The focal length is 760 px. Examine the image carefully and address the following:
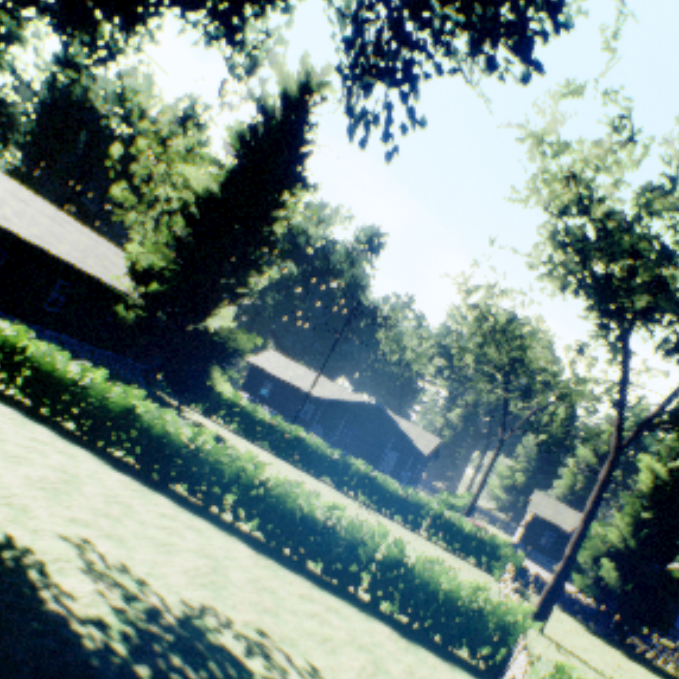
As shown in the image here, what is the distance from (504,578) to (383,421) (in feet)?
114

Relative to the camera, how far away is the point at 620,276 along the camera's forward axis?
109 feet

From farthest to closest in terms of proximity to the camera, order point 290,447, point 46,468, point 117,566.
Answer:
point 290,447 > point 46,468 > point 117,566

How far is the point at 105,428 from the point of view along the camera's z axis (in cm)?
2254

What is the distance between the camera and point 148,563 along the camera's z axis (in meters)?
14.4

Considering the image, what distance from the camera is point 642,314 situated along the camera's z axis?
33.5m

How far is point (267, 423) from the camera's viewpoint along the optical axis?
4789cm

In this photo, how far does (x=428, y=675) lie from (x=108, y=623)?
8.28 metres

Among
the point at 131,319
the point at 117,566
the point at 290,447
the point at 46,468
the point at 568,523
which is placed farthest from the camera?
the point at 568,523

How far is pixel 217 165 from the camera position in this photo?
42.0 meters

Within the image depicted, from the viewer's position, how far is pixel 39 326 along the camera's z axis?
123ft

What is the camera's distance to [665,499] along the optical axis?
41.0 meters

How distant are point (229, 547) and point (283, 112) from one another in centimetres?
3034

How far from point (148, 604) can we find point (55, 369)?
12.7 metres

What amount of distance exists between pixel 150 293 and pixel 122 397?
17.4 meters

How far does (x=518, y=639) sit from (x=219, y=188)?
2989 centimetres

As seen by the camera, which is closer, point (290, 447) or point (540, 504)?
point (290, 447)

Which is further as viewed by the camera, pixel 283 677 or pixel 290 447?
pixel 290 447

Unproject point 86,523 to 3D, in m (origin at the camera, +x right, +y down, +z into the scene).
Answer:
(-4.94, 3.69, 14.95)

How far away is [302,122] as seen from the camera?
4243 cm

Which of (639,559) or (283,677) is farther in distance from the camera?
(639,559)

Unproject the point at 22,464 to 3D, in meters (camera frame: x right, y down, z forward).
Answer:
(-6.90, 2.83, 16.89)

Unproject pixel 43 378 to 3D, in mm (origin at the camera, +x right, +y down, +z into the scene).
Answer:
(-8720, 1310, 23153)
